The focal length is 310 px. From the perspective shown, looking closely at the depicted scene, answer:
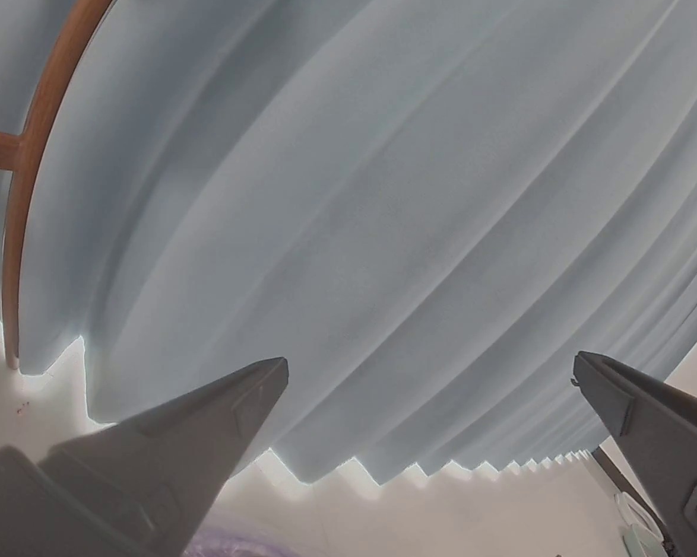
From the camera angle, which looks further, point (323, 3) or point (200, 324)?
point (200, 324)

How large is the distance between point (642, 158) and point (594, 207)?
0.106 meters

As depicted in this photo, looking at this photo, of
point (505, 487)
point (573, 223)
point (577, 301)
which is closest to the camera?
point (573, 223)

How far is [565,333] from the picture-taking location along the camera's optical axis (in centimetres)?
47.3

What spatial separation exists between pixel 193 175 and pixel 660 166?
705 millimetres

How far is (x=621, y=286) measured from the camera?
0.490 metres

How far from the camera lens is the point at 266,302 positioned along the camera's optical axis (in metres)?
0.363

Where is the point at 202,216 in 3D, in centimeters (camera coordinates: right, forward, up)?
(-12.3, 24.9, 4.6)

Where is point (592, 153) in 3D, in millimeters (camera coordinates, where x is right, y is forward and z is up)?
(322, 300, 157)

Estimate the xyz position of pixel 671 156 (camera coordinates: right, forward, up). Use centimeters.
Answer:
(58.9, 33.3, 19.8)

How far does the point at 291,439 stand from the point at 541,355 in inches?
18.63

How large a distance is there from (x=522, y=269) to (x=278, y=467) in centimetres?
56.2

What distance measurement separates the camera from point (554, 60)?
213mm

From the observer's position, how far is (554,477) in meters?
1.219

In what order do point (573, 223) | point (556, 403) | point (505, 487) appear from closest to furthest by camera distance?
point (573, 223) → point (556, 403) → point (505, 487)

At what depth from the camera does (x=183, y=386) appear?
44.2 centimetres

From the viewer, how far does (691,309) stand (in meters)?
0.748

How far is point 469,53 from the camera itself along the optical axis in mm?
246

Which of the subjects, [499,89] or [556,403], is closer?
[499,89]

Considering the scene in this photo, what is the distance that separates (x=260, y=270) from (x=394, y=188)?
0.578 feet

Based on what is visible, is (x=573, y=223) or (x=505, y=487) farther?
(x=505, y=487)

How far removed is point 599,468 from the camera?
1.596 m

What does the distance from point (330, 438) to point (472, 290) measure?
0.346 meters
